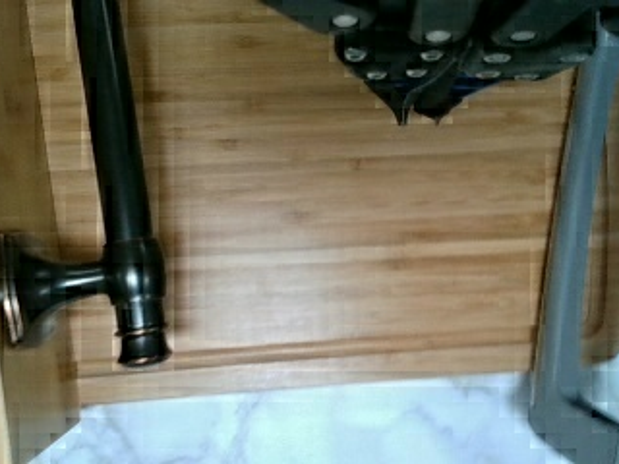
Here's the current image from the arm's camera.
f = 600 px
depth of the spot at (560, 377) (millimetres): 308
depth at the spot at (405, 406) (millimetres): 344
the spot at (264, 287) distance from lens (millimetres): 332
distance between the spot at (287, 202) and the spot at (264, 287) (millimetres): 49
the spot at (498, 231) camera range (millimetres): 341
